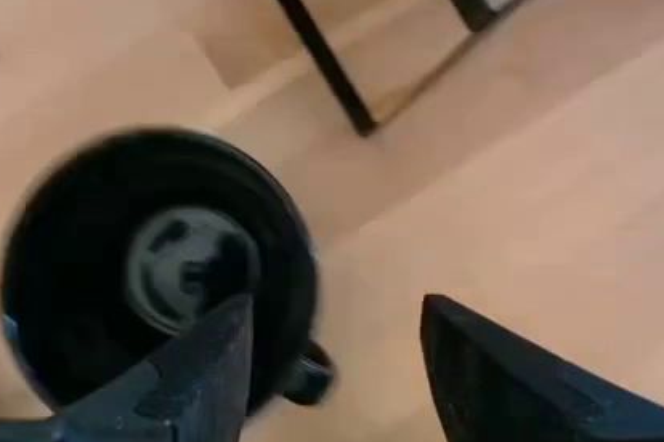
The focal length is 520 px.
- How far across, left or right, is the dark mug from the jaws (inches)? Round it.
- Left 3 in
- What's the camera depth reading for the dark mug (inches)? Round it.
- 9 in
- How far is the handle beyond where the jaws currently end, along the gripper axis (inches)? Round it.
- 5 in
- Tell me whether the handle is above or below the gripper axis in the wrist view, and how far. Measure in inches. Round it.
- Down 4 in
